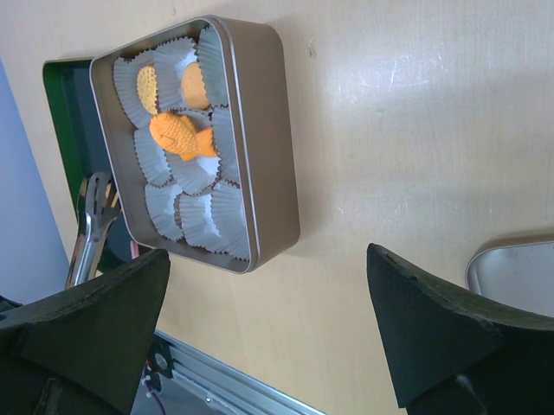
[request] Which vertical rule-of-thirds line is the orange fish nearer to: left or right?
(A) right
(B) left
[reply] B
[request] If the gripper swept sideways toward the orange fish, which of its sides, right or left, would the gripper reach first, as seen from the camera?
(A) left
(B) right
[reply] B
